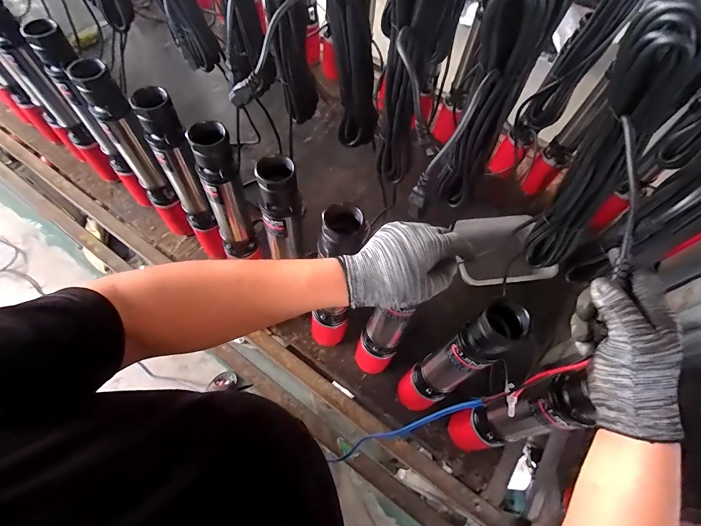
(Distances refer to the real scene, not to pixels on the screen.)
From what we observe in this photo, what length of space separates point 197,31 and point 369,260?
55.0 cm

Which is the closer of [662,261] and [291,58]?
[291,58]

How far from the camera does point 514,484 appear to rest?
50.40 inches

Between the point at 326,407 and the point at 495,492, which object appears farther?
the point at 326,407

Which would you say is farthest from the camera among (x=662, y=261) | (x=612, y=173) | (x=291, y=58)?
(x=662, y=261)

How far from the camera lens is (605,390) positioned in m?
0.317

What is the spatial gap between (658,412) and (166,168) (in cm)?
72.1

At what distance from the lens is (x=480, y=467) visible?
72.0 cm

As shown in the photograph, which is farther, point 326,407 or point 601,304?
point 326,407

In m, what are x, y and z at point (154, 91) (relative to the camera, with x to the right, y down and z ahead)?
(-0.296, -0.259, 0.529)

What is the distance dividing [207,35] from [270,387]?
0.699 meters

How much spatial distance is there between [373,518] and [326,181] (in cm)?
128.0

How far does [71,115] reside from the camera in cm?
79.1

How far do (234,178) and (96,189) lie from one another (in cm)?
67.2

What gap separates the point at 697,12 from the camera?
0.255 meters

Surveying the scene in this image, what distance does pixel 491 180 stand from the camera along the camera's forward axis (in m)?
1.036

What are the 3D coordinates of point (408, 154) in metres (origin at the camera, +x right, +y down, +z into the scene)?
(0.095, -0.176, 0.572)

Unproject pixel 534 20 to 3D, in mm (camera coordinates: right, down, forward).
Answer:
(169, -223, 322)

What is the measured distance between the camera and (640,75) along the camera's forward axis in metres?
0.303

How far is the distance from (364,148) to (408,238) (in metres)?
0.718

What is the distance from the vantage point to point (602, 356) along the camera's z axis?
0.316 metres

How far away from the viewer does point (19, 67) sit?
27.77 inches

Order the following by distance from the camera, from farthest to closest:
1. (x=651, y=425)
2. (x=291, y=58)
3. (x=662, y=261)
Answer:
(x=662, y=261) → (x=291, y=58) → (x=651, y=425)
